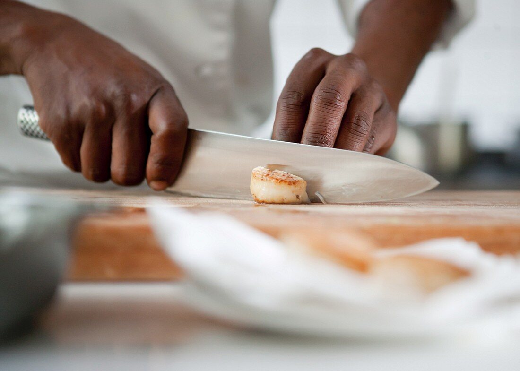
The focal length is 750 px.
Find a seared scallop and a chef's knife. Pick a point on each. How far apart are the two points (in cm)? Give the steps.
Seared scallop: at (277, 187), depth ≈ 55.3 cm
Chef's knife: at (307, 162), depth ≈ 57.0 cm
Difference across the image ≈ 3.0 cm
Depth difference = 57.0 − 55.3 = 1.7 cm
Distance = √(difference across the image² + depth difference²) = √(3.0² + 1.7²) = 3.4 cm
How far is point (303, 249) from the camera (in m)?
0.338
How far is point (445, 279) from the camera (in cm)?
33.6
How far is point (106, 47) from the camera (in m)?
0.642
